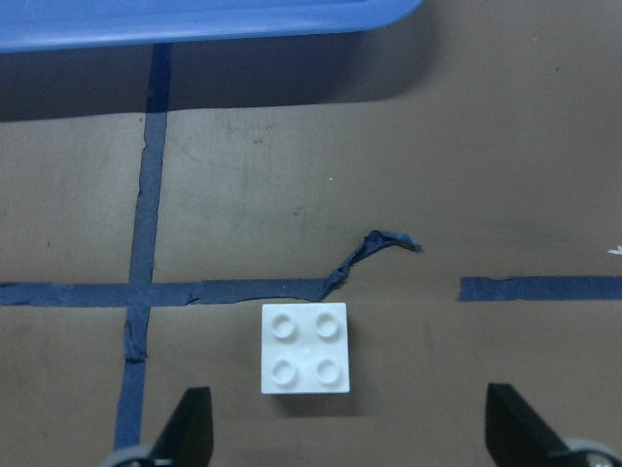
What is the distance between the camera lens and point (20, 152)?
0.211 meters

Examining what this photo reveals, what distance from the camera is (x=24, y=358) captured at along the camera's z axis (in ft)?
0.608

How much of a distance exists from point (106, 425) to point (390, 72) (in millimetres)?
199

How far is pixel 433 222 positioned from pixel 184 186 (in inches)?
4.46

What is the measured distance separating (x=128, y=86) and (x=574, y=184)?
0.214 m

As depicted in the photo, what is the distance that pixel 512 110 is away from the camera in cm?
21.1

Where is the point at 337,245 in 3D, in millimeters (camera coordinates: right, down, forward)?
(9, 7, 195)

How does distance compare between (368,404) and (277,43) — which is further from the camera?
(277,43)

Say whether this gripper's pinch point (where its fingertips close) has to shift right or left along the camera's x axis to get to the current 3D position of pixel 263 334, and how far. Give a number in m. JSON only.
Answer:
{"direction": "left", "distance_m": 0.030}

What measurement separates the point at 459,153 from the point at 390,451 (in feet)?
0.427

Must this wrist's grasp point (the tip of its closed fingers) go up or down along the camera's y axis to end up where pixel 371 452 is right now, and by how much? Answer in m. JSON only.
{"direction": "down", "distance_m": 0.025}

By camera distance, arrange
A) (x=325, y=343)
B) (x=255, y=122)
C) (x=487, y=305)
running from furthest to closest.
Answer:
1. (x=255, y=122)
2. (x=487, y=305)
3. (x=325, y=343)

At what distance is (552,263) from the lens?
19.1 cm

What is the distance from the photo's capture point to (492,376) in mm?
179

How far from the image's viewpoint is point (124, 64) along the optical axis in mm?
222

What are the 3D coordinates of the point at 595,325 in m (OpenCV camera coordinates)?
(0.114, 0.039, 0.183)

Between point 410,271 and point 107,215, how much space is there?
137 millimetres

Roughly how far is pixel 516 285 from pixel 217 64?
172mm

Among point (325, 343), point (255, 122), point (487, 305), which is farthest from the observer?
point (255, 122)

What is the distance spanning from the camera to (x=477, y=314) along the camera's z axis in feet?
0.609

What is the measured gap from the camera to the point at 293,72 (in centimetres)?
21.9

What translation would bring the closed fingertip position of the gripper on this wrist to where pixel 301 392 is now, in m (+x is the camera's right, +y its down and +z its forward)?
(-0.016, -0.002, 0.001)

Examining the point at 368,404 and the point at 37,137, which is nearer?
the point at 368,404

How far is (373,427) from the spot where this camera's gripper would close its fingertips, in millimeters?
25

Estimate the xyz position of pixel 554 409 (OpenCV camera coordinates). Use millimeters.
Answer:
(93, 70, 175)

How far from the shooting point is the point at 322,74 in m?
0.218

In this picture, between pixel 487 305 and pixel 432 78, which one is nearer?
pixel 487 305
